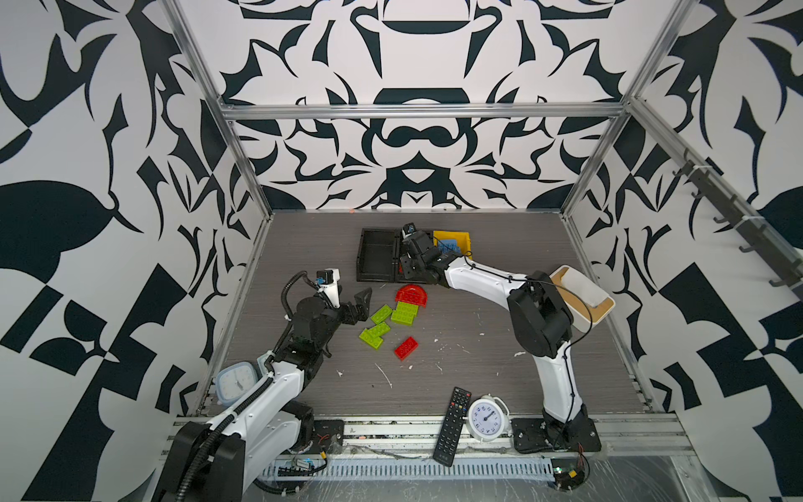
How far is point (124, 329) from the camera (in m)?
0.628
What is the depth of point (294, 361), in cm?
61.4
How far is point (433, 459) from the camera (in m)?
0.721
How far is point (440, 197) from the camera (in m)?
1.253
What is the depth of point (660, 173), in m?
0.837
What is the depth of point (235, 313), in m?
1.021
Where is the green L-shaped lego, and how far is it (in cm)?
(373, 336), 89.2 cm
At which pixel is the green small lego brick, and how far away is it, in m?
(383, 313), 0.961 m
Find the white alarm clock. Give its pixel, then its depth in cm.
(487, 419), 75.9 cm
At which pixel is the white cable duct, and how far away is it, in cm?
(328, 469), 71.6 cm
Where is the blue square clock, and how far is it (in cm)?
(232, 380), 80.9 cm
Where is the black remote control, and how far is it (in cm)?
(458, 404), 79.2 cm
